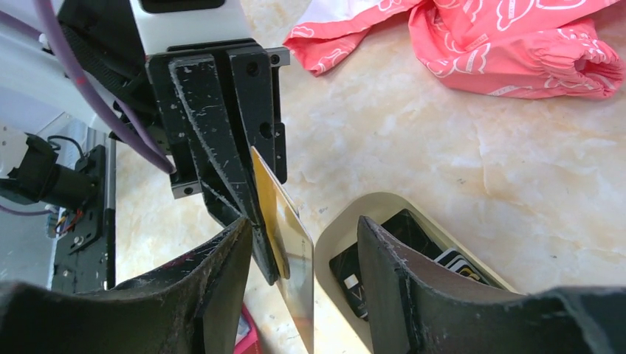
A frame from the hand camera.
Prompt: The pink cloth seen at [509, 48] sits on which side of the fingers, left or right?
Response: The pink cloth seen at [509, 48]? right.

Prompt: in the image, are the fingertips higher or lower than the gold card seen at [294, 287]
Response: The fingertips are higher in the image.

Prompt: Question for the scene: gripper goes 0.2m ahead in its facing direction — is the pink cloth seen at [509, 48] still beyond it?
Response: No

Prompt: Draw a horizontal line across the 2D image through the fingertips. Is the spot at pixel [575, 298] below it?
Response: Yes.

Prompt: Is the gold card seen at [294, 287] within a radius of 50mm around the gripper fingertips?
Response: Yes

